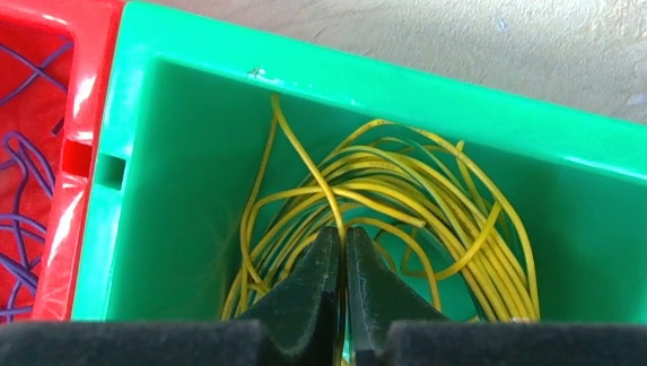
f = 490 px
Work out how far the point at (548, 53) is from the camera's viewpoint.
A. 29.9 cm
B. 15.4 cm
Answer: B
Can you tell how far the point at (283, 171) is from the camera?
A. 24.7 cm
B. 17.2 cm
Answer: B
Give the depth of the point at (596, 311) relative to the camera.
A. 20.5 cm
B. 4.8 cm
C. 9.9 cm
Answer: C
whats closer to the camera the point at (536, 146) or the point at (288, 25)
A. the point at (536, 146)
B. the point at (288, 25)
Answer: A
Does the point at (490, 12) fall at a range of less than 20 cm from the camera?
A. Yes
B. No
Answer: A
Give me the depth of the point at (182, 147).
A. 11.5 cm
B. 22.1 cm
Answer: A
